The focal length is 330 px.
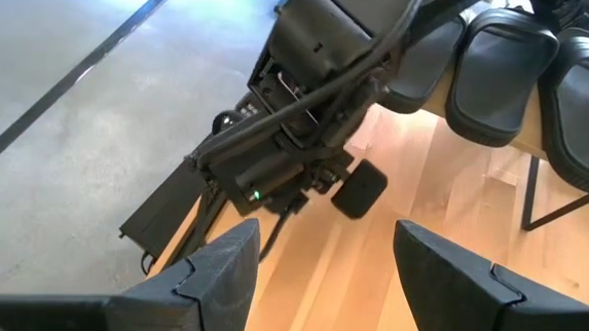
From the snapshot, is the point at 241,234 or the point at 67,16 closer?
the point at 241,234

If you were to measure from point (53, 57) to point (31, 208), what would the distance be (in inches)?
34.18

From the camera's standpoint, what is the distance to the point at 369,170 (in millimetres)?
359

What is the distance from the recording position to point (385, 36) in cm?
19.2

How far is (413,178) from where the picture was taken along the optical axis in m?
0.502

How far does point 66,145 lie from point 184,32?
87.8 centimetres

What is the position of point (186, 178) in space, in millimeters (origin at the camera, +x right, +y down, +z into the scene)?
(-279, 34, 864)

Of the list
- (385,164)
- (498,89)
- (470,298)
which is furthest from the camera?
(385,164)

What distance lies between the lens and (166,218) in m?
0.806

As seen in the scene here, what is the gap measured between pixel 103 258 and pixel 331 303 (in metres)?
1.123

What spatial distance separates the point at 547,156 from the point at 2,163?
5.981 feet

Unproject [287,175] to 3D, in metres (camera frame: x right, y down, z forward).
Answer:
(-0.005, 0.008, 0.260)

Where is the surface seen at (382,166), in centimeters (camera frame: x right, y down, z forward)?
(13.6, 0.1, 50.9)

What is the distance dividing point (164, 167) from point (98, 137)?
1.166 ft

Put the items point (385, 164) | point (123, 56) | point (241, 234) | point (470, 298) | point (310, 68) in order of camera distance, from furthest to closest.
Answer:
point (123, 56)
point (385, 164)
point (310, 68)
point (241, 234)
point (470, 298)

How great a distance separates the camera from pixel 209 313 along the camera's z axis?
6.2cm

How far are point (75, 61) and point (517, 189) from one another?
1.993 m

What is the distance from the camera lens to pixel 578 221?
0.480 m

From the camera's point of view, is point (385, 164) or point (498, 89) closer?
point (498, 89)

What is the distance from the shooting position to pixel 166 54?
5.870ft

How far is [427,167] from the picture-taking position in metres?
0.514

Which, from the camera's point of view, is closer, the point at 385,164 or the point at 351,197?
the point at 351,197

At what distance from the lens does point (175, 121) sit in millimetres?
1561
